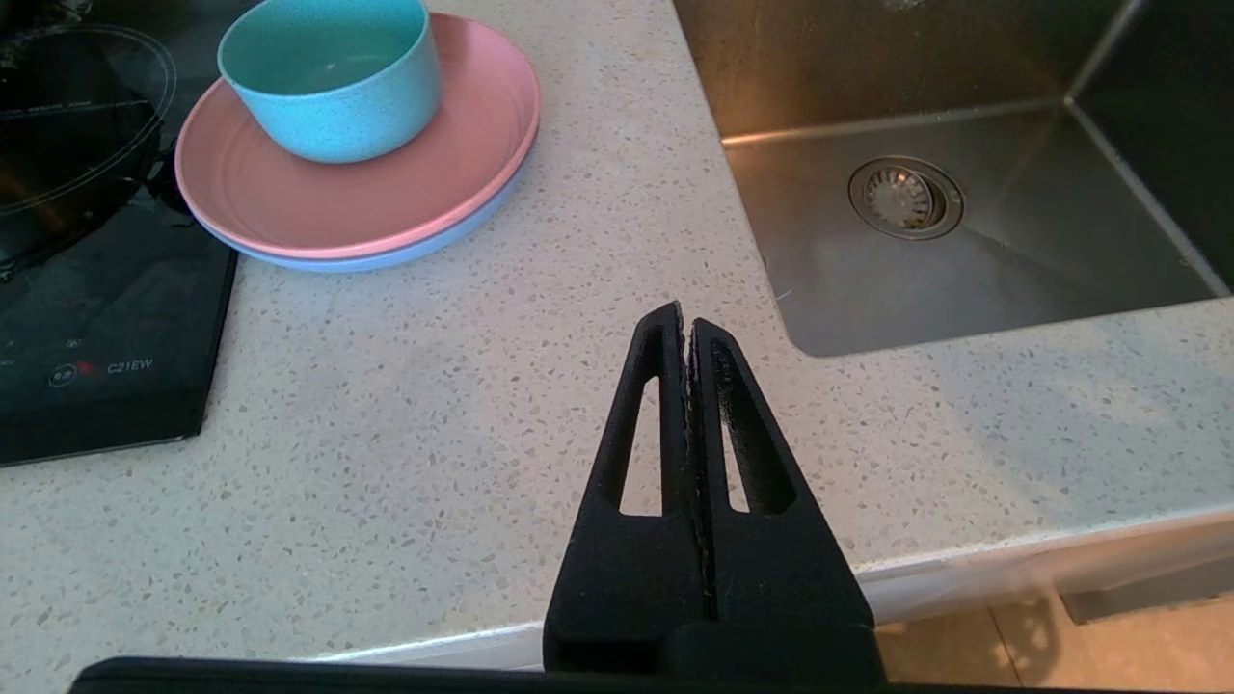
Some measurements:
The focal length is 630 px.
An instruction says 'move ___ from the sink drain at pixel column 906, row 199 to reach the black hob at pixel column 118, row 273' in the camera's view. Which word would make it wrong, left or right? right
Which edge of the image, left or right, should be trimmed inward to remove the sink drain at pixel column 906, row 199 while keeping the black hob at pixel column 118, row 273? right
